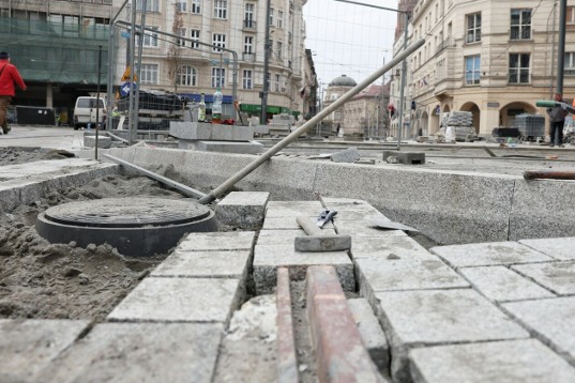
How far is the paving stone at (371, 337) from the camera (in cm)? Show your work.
Endpoints: (355, 297), (388, 376)
Physical span ~ 27.9 cm
Span in the image = sqrt((388 - 355)**2 + (376 - 297)**2) = 86 px
Focal length ~ 500 px
Distance from the camera = focal length * physical span / span in the image = 500 * 27.9 / 86 = 162.2 cm
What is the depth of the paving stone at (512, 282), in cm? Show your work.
Endpoints: (458, 269), (554, 295)
Physical span ~ 38.8 cm
Span in the image = sqrt((554 - 458)**2 + (295 - 269)**2) = 99 px
Distance from the camera = focal length * physical span / span in the image = 500 * 38.8 / 99 = 196.0 cm
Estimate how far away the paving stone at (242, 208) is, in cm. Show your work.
Endpoints: (214, 210), (266, 210)
Physical span ~ 37.0 cm
Span in the image = 266 - 214 = 52 px
Distance from the camera = focal length * physical span / span in the image = 500 * 37.0 / 52 = 355.8 cm
